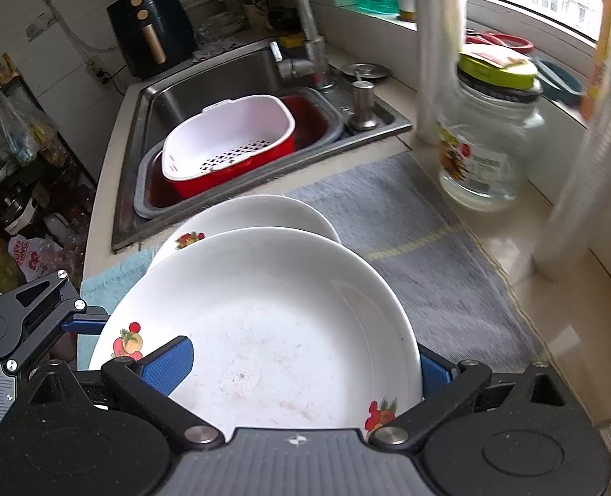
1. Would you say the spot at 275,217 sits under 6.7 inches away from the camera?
no
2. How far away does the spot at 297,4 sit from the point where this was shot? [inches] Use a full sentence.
The spot at 297,4 sits 15.9 inches from the camera.
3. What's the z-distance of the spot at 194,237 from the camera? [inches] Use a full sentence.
The image puts the spot at 194,237 at a depth of 11.9 inches.
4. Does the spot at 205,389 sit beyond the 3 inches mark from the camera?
yes
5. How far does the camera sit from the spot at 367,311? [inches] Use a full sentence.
The estimated depth of the spot at 367,311 from the camera is 5.5 inches.
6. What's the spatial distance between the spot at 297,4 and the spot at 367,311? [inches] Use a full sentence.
The actual distance between the spot at 297,4 and the spot at 367,311 is close to 19.4 inches.
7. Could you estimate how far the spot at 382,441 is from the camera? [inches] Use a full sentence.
The distance from the camera to the spot at 382,441 is 2.1 inches.
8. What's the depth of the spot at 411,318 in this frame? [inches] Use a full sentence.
From the lens, the spot at 411,318 is about 9.5 inches away.
